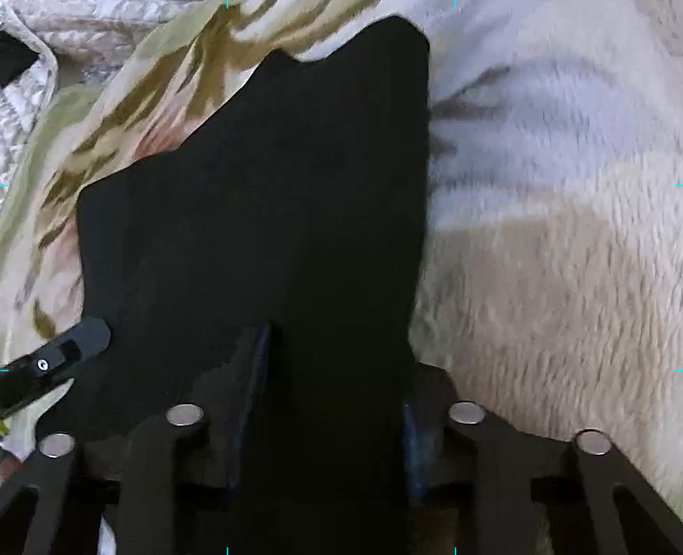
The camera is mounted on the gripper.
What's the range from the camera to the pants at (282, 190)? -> Roughly 15.0 centimeters.
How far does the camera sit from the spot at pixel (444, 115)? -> Roughly 14.2 centimeters.
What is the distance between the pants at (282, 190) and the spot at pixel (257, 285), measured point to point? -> Roughly 3.6 centimeters.
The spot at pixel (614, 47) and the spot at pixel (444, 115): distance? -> Roughly 6.8 centimeters.
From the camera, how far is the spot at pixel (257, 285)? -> Roughly 13.9 centimeters.
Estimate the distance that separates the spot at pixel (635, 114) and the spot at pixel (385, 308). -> Roughly 9.3 centimeters.
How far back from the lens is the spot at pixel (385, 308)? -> Roughly 11.6 centimeters.
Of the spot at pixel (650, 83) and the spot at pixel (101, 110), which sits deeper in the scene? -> The spot at pixel (101, 110).
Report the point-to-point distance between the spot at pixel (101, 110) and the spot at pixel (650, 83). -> Roughly 48.6 centimeters.
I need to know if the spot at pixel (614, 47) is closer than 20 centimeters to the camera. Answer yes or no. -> Yes.
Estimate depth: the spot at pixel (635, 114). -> Roughly 9.5 centimeters.
